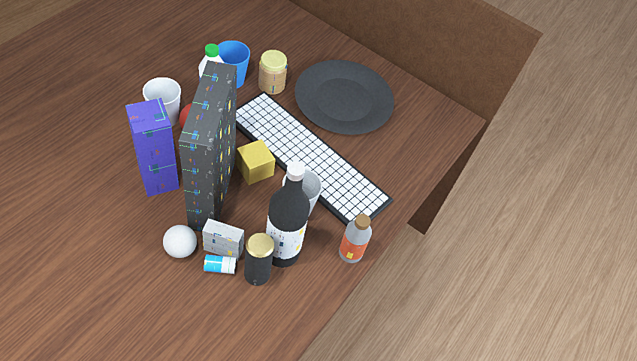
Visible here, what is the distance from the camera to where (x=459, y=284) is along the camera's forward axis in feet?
6.324

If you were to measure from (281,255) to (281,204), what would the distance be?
160 millimetres

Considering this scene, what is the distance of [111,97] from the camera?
53.79 inches

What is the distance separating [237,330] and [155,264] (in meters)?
0.218

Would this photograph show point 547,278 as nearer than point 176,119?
No

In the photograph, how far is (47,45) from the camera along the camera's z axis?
143.4cm

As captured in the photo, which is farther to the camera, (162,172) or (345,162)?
(345,162)

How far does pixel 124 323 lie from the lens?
106.3 centimetres

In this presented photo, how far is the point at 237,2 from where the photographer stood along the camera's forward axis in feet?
5.334

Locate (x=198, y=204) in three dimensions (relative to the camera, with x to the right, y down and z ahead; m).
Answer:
(-0.234, 0.046, 1.102)

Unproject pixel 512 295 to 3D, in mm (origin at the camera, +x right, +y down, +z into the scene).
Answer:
(666, 393, 1932)

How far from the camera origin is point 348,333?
177.7 centimetres

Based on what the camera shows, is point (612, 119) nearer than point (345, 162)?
No

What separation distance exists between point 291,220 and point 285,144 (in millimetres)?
359

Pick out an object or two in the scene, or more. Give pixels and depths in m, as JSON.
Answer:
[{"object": "cube", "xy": [255, 162], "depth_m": 1.235}]

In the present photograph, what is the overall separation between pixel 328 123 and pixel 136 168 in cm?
46.7

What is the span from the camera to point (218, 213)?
1185mm

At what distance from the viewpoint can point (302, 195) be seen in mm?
1004
